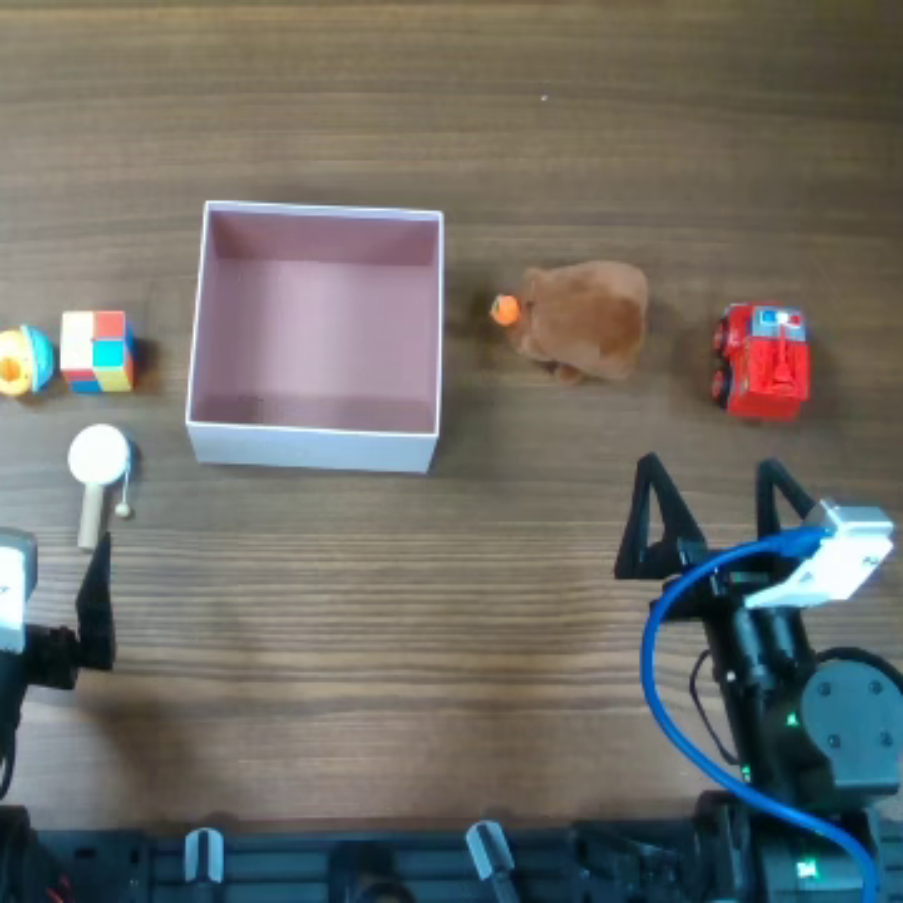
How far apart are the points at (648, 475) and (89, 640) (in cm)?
37.0
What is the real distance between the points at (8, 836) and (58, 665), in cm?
10.4
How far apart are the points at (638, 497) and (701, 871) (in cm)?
23.4
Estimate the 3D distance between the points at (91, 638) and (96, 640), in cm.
0.4
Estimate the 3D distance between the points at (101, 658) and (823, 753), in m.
0.430
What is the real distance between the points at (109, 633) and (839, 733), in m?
0.422
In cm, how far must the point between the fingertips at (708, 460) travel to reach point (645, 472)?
5.4
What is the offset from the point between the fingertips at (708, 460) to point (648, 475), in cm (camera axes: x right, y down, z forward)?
-4.7, 0.9, -2.7
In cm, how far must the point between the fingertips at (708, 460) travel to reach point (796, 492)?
5.9
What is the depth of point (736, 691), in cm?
68.2
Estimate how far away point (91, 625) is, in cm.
72.3
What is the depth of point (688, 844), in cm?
71.8
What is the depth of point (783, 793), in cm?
62.5
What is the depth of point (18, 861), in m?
0.696
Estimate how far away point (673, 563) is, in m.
0.676
